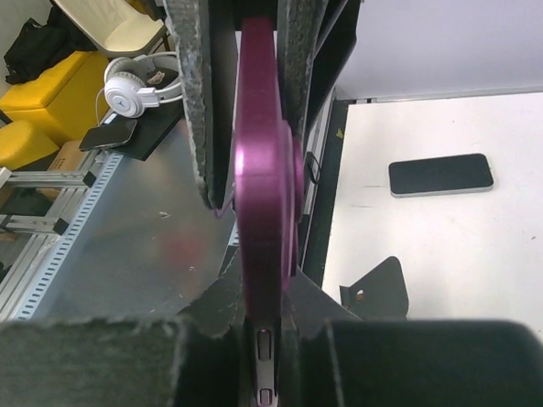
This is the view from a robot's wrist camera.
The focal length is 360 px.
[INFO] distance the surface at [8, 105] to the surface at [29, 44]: 0.44 meters
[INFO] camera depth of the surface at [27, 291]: 0.66 meters
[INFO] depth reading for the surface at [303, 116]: 0.09 meters
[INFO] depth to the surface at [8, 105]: 2.19 meters
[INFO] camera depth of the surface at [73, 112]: 2.28 meters
